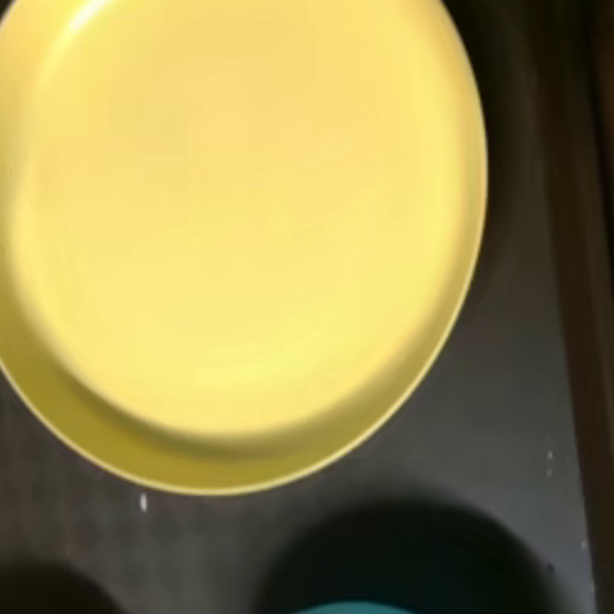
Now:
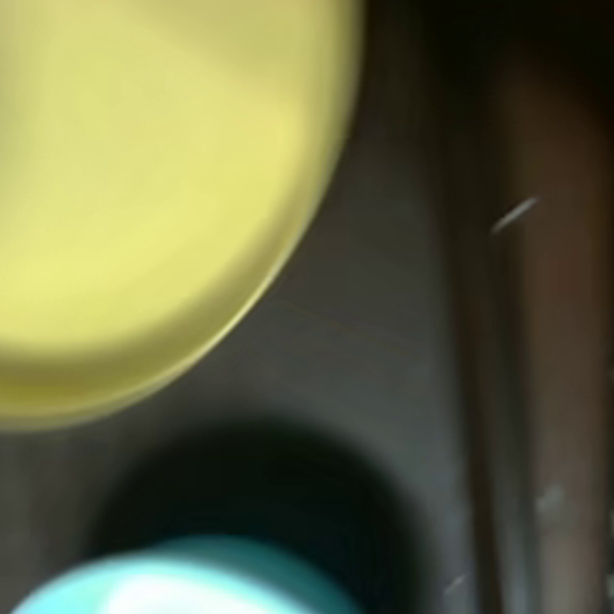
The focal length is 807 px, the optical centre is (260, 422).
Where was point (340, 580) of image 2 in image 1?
out of view
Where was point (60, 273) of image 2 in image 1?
[238, 381]
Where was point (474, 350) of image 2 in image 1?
[593, 454]
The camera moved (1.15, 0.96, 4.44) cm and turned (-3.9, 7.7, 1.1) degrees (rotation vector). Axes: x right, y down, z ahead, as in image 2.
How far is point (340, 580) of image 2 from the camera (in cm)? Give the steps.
Match in image 1: out of view, so can't triangulate
Depth by eye ≈ 22.8 cm
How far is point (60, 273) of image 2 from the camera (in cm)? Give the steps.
Match in image 1: (238, 381)
Lens distortion: small
With the camera's turn undone = (238, 381) rotated by (3.9, -7.7, -1.1) degrees = (127, 326)
Parallax in x = 127 - 60 = 67 px
Pixels from centre = 127 - 260 = -133 px
Depth = (focal length · move right - pixels from centre · move ahead) / parallax = (807 · 1.15 - (-133) · 4.44) / 67 = (928.05 - (-590.52)) / 67 = 1518.57 / 67 = 22.7 cm
